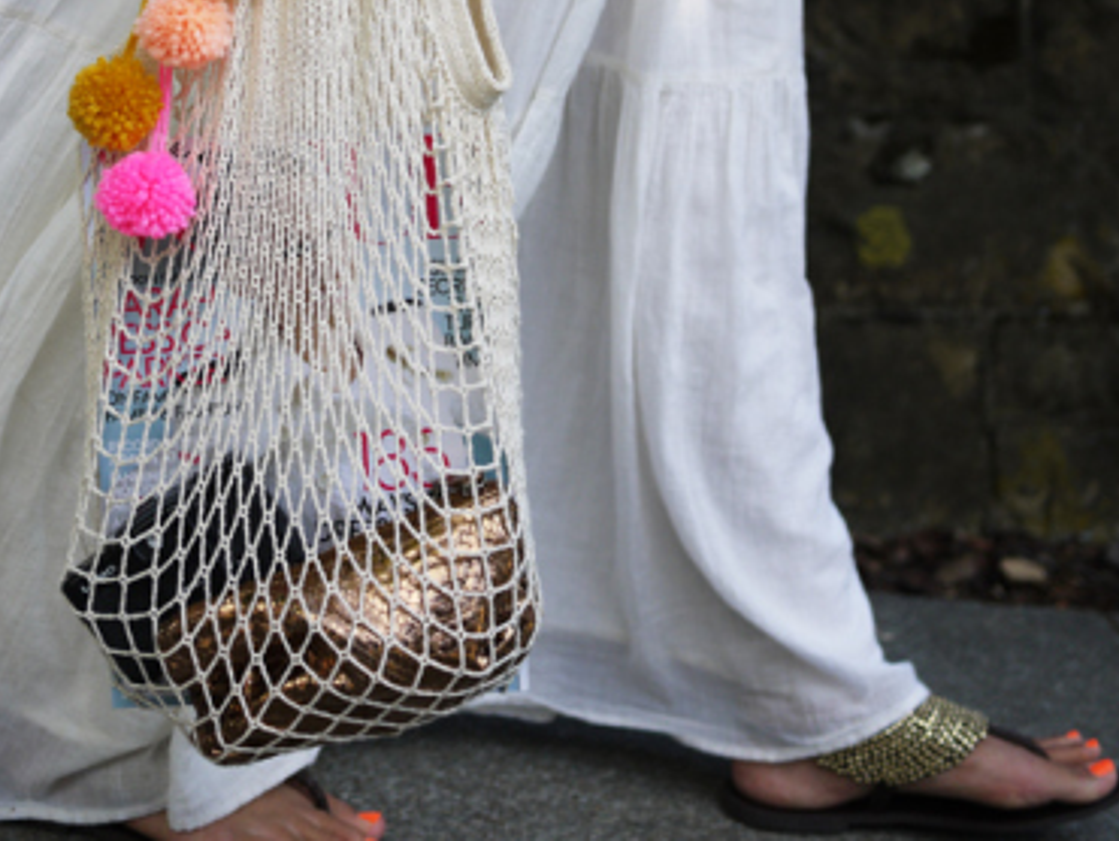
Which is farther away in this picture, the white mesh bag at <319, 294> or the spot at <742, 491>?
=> It's the spot at <742, 491>.
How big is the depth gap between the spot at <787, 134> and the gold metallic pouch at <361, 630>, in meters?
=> Depth difference is 0.33 metres.
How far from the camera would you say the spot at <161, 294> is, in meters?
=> The camera is 1.21 metres from the spot at <161, 294>.
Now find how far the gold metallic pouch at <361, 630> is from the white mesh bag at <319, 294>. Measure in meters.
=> About 0.16 metres, straight-line.
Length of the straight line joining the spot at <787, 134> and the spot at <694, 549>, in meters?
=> It comes to 0.26 metres.
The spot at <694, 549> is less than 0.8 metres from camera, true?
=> No.
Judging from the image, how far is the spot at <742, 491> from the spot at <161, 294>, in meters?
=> I get 0.43 metres.
